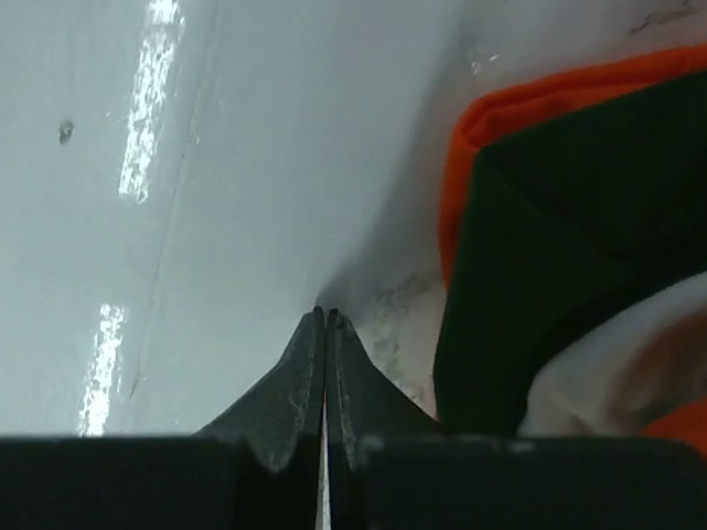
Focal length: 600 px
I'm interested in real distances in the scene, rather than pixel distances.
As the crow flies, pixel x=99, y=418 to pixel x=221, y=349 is 5 centimeters.
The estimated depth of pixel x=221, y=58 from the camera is 12 centimeters.
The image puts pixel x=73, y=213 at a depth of 14 centimeters.
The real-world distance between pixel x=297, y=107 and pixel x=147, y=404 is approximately 10 centimeters.
